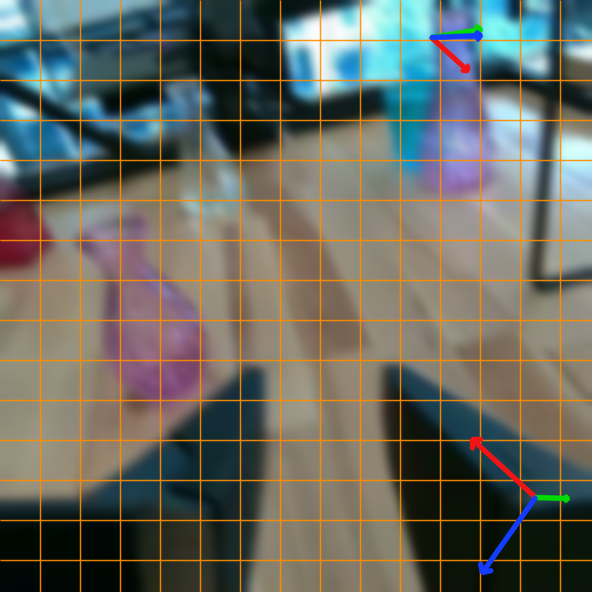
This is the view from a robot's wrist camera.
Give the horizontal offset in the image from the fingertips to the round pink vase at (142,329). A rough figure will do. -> left 87 mm
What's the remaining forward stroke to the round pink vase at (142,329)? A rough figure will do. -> 182 mm
